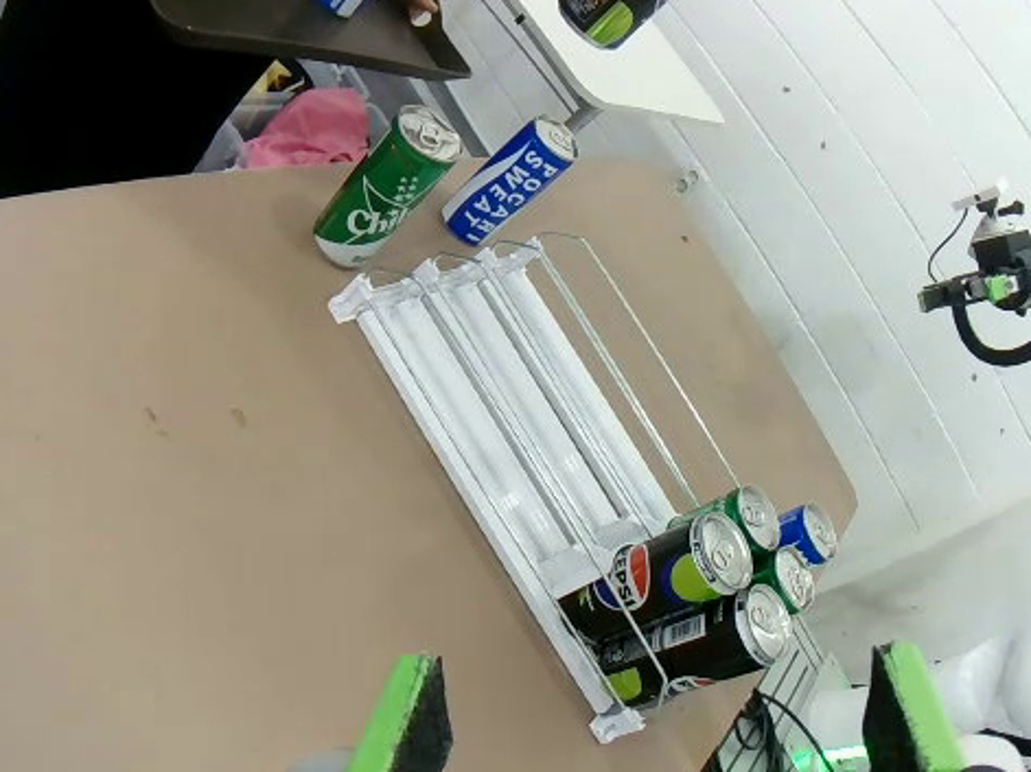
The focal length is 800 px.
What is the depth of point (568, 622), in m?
0.555
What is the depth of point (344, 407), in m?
0.525
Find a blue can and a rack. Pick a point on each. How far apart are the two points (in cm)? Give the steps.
Blue can: pixel (537, 154), depth ≈ 62.7 cm
Rack: pixel (493, 355), depth ≈ 64.6 cm
Gap in the image plane ≈ 16.9 cm
Depth gap = 64.6 - 62.7 = 1.9 cm
Total distance = √(gap in the image plane² + depth gap²) = √(16.9² + 1.9²) = 17.0 cm
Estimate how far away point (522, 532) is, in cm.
57.8
